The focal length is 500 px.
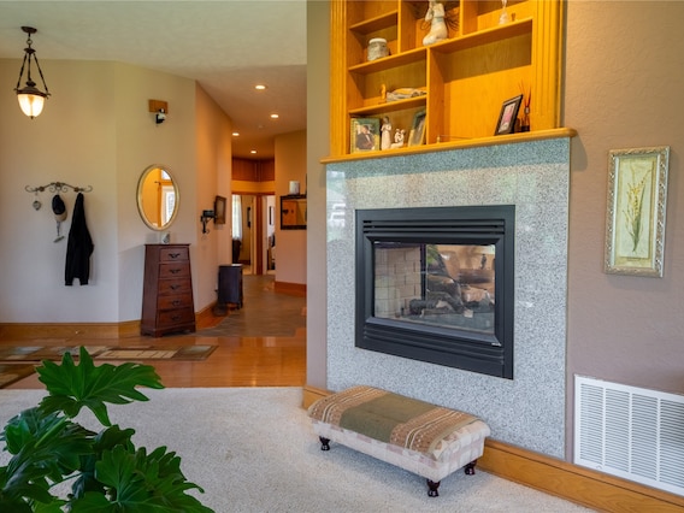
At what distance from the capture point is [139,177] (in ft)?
18.9

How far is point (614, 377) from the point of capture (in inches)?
83.3

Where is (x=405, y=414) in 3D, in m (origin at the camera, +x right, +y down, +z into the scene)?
(0.31, 0.78, 2.48)

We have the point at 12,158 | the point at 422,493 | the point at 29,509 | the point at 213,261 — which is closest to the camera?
the point at 29,509

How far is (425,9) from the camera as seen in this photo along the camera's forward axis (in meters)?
2.83

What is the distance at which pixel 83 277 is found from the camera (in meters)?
5.44

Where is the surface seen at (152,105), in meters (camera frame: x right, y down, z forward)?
(-2.18, -1.73, 5.78)

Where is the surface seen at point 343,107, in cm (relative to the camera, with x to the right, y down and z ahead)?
(1, -91, 306)

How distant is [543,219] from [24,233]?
18.0ft

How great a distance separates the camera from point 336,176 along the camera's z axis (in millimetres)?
3145

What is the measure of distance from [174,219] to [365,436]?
443cm

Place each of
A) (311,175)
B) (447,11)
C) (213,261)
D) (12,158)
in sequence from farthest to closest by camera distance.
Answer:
(213,261) → (12,158) → (311,175) → (447,11)

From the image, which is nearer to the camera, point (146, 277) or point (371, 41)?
point (371, 41)

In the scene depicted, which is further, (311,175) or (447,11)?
(311,175)

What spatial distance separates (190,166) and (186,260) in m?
1.24

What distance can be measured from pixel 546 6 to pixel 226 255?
21.8 ft

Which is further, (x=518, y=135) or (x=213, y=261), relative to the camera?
(x=213, y=261)

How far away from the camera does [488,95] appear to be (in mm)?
2598

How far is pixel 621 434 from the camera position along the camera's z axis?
210 centimetres

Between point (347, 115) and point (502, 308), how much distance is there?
149cm

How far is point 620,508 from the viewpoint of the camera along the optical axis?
209 centimetres

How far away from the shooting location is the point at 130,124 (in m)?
5.66

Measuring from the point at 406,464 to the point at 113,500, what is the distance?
5.55 feet
